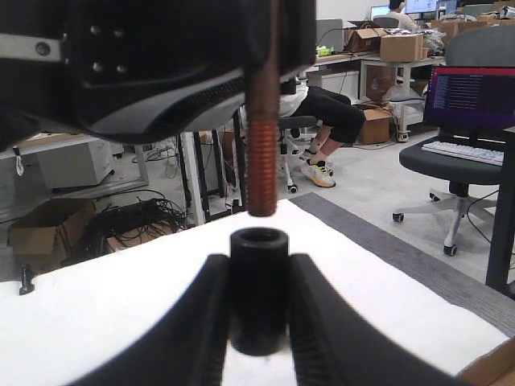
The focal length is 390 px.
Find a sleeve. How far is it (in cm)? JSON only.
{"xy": [259, 297], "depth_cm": 10.7}
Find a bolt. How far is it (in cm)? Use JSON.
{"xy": [262, 145], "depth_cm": 10.2}
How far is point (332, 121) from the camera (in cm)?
260.5
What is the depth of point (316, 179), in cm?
271.1
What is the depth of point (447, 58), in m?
2.129
